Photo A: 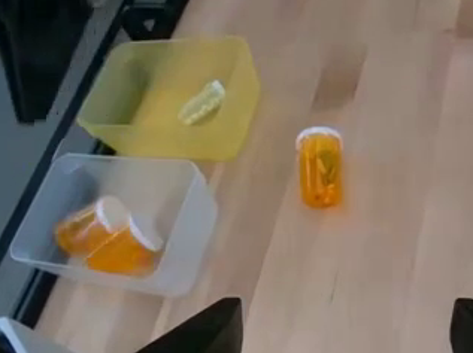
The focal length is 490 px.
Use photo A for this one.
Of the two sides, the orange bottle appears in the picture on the right.
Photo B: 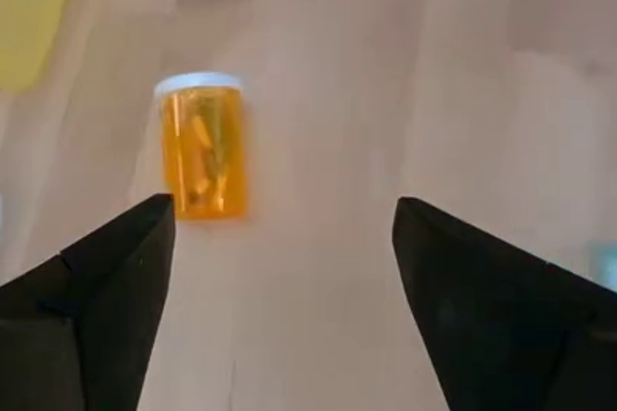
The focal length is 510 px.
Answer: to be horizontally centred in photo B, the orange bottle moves right.
